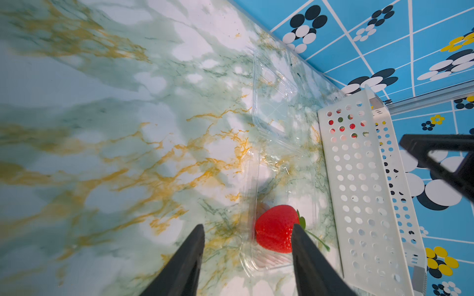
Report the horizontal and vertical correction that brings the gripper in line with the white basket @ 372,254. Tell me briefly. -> Approximately 7.0 inches right and 5.9 inches down.
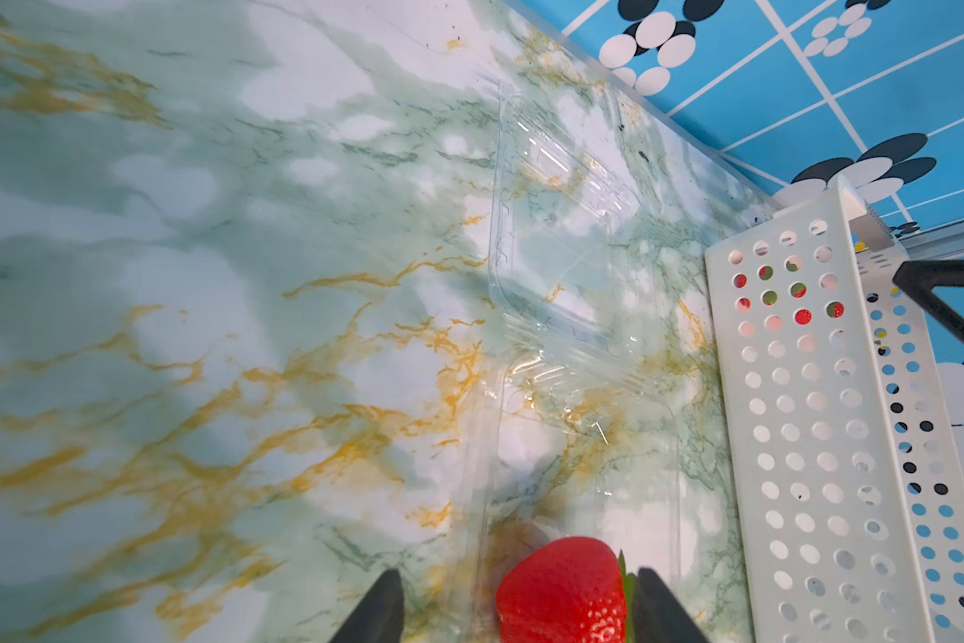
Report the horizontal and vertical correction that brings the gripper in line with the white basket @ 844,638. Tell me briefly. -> Approximately 6.5 inches right and 5.2 inches down.
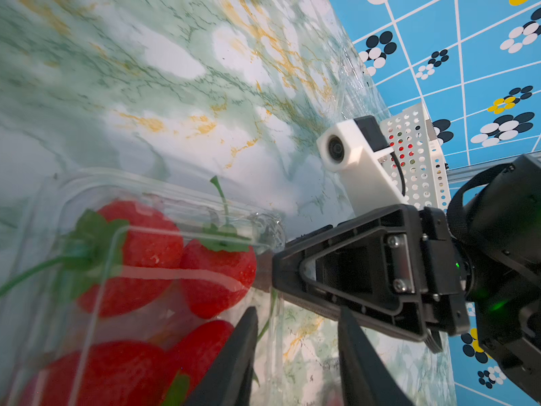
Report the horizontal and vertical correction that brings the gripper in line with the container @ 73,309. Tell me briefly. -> Approximately 3.5 inches left and 0.3 inches up.
